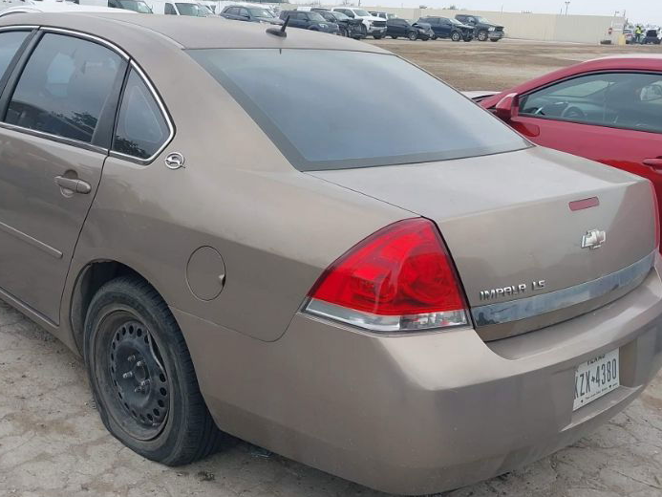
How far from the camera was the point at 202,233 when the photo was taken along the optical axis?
253 cm

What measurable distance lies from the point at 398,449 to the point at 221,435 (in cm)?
84

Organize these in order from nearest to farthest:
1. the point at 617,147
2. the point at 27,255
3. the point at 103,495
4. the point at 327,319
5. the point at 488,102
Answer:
the point at 327,319 → the point at 103,495 → the point at 27,255 → the point at 617,147 → the point at 488,102

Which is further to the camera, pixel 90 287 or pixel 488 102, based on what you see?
pixel 488 102

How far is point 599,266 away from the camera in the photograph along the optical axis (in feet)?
8.86

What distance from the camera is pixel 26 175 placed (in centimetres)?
326

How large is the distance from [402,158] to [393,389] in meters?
0.95

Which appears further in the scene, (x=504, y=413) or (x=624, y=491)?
(x=624, y=491)

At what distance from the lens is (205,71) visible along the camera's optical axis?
9.53 ft

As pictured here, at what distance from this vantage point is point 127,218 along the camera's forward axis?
2.77m

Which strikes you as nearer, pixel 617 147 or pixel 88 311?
pixel 88 311

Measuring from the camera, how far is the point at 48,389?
3434mm

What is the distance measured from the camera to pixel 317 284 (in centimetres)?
229

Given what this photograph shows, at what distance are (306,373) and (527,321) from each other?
26.7 inches

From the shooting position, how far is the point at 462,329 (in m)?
2.31

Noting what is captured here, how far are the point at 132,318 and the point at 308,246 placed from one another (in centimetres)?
90

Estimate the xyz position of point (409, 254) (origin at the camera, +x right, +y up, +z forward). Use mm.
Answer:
(211, -17, 2243)

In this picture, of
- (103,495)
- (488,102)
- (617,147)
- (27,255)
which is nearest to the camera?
(103,495)

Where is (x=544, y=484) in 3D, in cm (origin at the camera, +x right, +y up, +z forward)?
(78, -87, 308)

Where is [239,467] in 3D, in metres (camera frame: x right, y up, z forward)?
(-0.34, -0.80, 2.99)

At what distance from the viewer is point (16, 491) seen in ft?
8.87

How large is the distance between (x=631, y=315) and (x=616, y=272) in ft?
0.54

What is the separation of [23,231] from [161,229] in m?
0.97
